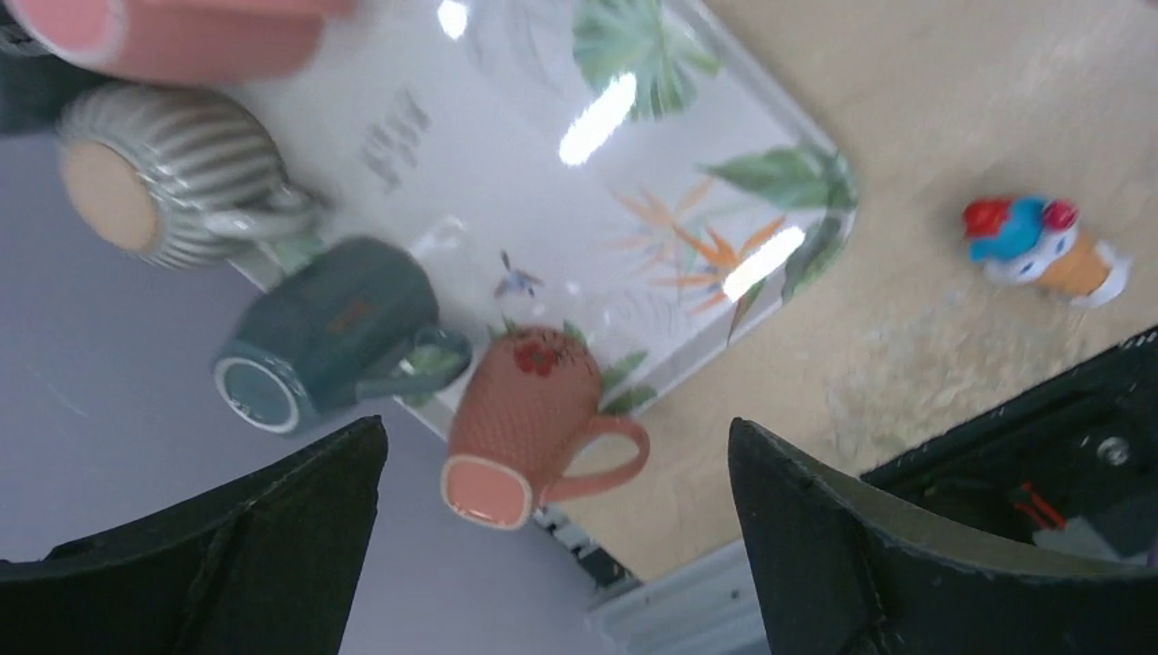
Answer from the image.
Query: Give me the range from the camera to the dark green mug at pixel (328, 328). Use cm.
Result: Depth: 30.1 centimeters.
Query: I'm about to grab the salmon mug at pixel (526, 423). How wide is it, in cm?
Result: Looks like 11.7 centimeters.
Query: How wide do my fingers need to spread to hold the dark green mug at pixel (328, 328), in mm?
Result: That'd be about 78 millimeters.
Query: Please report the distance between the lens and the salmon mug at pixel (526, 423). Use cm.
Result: Looks like 30.9 centimeters.
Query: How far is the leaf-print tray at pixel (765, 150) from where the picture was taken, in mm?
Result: That's 288 millimeters.
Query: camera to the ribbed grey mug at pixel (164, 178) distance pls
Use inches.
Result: About 11.5 inches from the camera.
